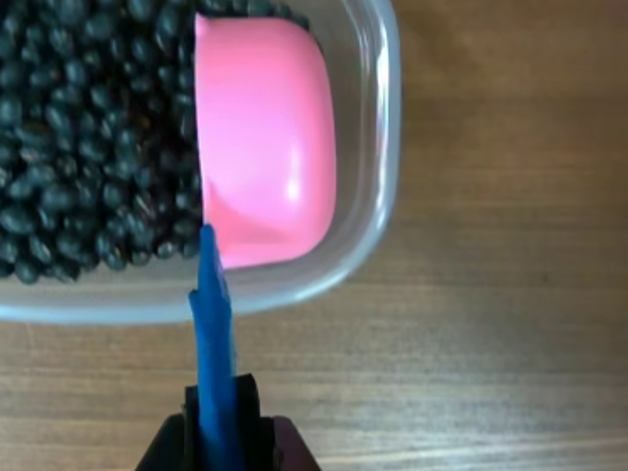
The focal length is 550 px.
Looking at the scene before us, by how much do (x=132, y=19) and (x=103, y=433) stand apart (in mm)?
182

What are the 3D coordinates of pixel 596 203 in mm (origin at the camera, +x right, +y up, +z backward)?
(132, 15, -280)

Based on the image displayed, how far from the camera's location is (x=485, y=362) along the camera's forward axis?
0.28m

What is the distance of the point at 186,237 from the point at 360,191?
0.203 ft

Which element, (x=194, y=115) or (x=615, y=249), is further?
(x=615, y=249)

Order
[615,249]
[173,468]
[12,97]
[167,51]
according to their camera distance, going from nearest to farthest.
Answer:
[173,468], [12,97], [167,51], [615,249]

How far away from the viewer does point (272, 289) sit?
177 mm

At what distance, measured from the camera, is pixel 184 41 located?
0.18 metres

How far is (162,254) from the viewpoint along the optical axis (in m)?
0.18

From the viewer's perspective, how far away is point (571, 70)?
0.868 ft

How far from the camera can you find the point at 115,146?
17.2 cm

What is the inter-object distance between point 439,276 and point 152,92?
15.9 centimetres

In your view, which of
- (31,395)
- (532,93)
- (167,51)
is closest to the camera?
(167,51)

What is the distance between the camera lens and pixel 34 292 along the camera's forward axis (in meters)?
0.16

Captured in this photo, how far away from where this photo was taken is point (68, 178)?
0.16 meters

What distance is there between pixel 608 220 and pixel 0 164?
267mm

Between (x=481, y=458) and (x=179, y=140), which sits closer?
(x=179, y=140)

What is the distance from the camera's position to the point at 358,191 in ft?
0.60

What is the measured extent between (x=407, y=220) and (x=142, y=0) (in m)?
0.15

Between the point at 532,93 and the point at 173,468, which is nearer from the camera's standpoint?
the point at 173,468

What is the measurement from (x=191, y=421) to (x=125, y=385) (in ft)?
0.57

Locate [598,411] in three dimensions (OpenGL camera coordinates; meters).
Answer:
(0.144, -0.090, -0.302)

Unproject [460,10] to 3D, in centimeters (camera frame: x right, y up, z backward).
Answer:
(6.2, 9.7, -24.7)
